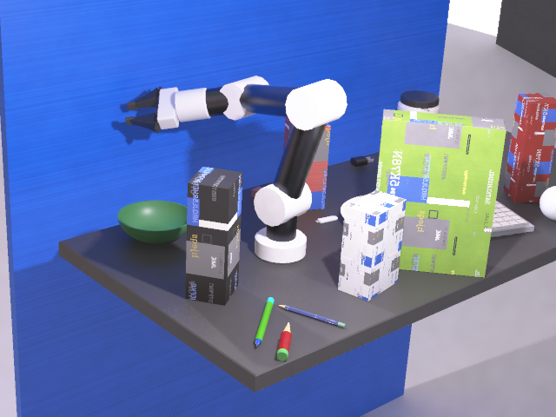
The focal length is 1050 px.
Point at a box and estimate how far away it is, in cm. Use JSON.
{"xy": [213, 234], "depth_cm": 161.9}
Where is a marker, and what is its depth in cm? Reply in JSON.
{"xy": [284, 344], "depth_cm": 153.1}
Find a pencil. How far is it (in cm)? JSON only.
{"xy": [313, 316], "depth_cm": 163.5}
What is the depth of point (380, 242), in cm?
167.5
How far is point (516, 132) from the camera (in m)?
2.10
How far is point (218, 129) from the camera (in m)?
2.21
